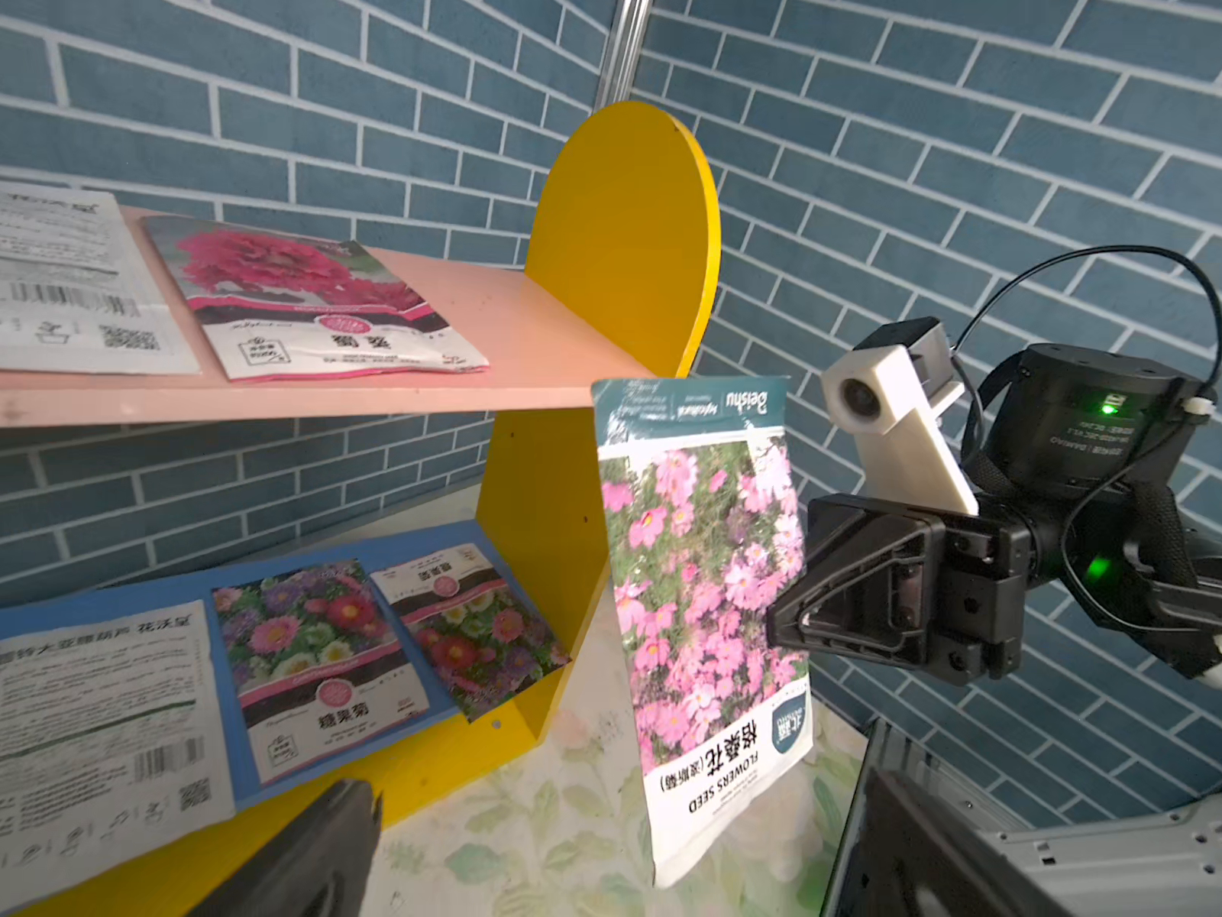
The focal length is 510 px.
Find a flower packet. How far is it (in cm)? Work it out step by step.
Pixel: (703, 520)
Edges: (686, 379), (737, 814)
Apparent size = √((737 − 686)² + (814 − 379)²) = 438 px
Physical size ≈ 16.9 cm
Distance = focal length × physical size ÷ apparent size = 510 × 16.9 ÷ 438 = 19.7 cm
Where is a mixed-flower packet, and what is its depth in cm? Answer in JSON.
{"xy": [325, 679], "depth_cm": 39.0}
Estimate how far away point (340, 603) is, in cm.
44.5
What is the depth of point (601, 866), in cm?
48.9
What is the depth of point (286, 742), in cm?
34.7
